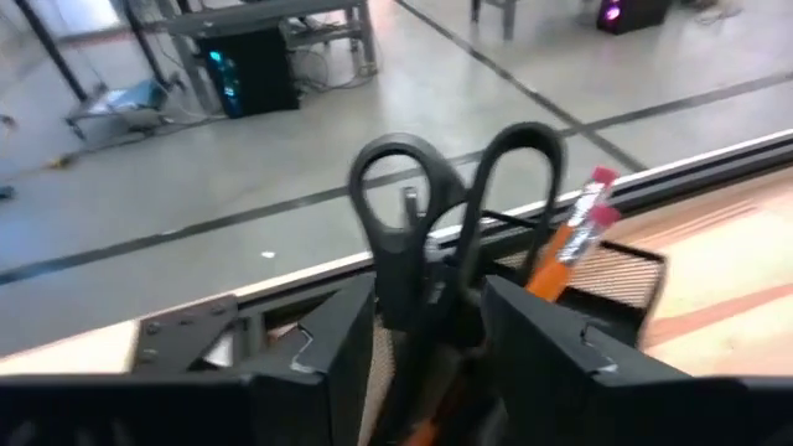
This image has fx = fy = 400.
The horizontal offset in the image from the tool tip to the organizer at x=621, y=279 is 5.5 inches right.
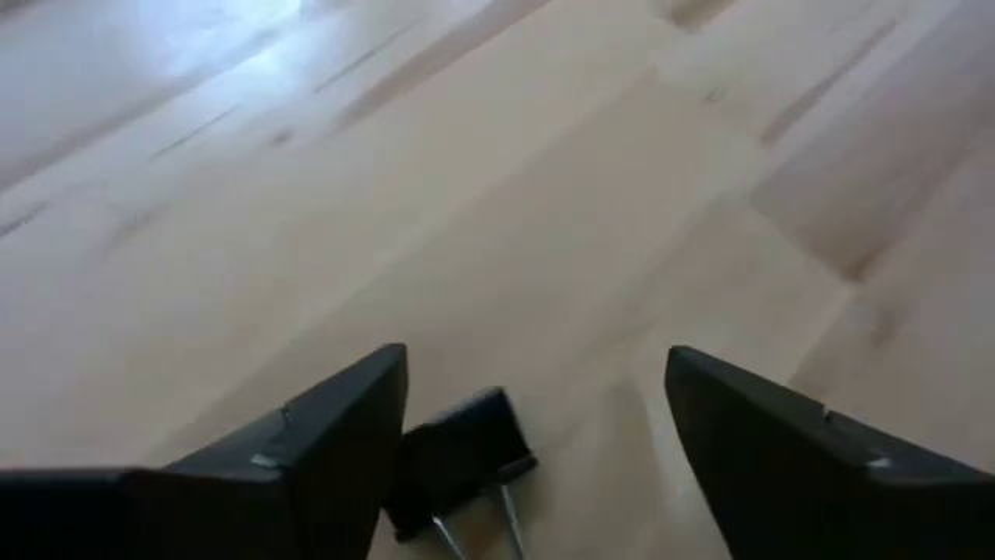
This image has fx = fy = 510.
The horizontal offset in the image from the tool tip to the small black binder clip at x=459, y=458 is 0.7 inches left.
